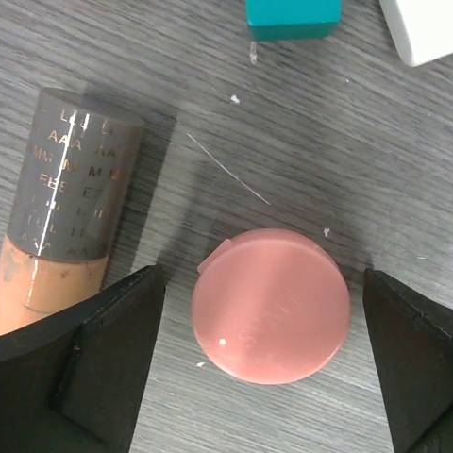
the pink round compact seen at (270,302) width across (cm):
5.3
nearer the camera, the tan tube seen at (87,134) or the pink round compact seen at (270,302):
tan tube
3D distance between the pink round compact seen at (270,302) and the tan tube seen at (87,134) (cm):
7.5
